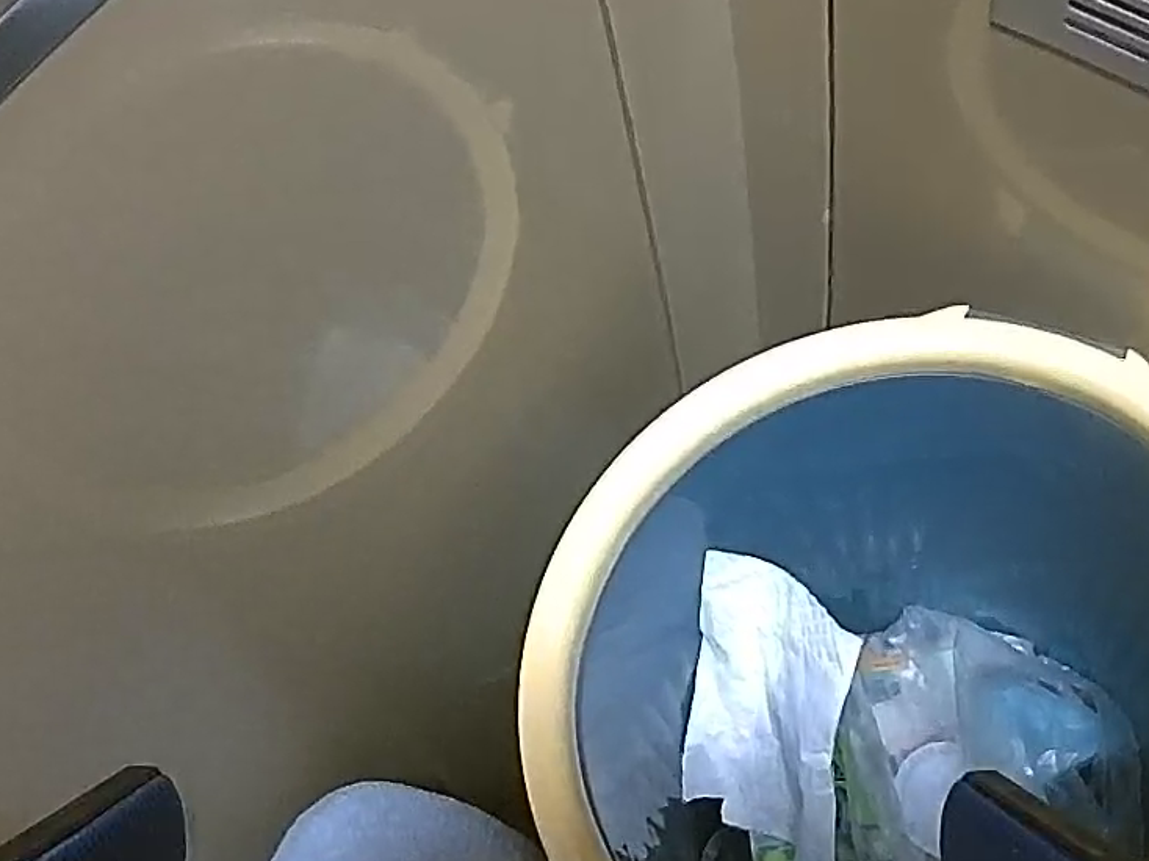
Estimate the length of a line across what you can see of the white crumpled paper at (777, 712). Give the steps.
Real size ≈ 7.1 cm
Opposite edges: (692, 702), (838, 719)
Size in pixels = √((838 − 692)² + (719 − 702)²) = 147 px
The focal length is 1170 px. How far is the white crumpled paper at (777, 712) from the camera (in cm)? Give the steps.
Depth = focal length × real size ÷ size in pixels = 1170 × 7.1 ÷ 147 = 56.5 cm
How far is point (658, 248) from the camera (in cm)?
47.9
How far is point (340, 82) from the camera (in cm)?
28.1
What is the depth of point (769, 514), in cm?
50.7
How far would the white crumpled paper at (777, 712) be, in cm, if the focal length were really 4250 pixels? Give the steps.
Depth = focal length × real size ÷ size in pixels = 4250 × 7.1 ÷ 147 = 205.3 cm
